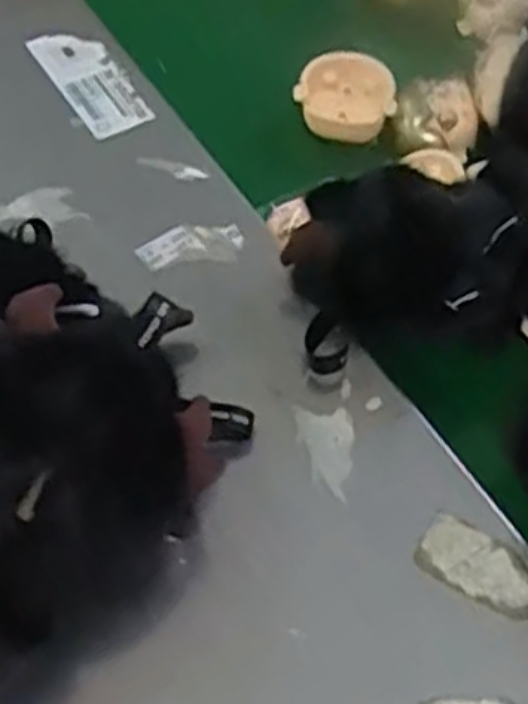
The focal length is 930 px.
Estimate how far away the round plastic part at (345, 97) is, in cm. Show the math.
Opposite edges: (292, 97), (396, 97)
True span: about 5.5 cm
Span in pixels = 396 - 292 = 104 px
Depth = focal length * true span / span in pixels = 930 * 5.5 / 104 = 49.2 cm
